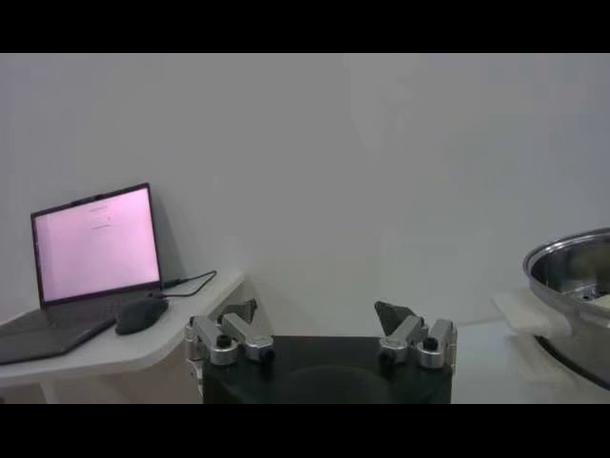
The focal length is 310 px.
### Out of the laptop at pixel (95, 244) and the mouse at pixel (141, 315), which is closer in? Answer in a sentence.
The closer one is the mouse.

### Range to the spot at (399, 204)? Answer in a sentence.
The depth is 0.647 m.

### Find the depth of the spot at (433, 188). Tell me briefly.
About 0.630 m from the camera.

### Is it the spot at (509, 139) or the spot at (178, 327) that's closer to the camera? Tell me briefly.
The spot at (178, 327), I think.

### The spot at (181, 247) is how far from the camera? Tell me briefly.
About 0.750 m from the camera.

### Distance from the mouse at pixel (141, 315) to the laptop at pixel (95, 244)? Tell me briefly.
Estimated: 0.349 m.

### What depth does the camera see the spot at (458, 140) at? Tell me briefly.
Depth: 0.607 m.

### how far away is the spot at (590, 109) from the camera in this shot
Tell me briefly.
About 0.561 m.

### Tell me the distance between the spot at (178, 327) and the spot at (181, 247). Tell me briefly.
0.310 m or so.

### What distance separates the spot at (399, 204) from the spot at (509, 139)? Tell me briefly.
Straight line: 0.235 m.

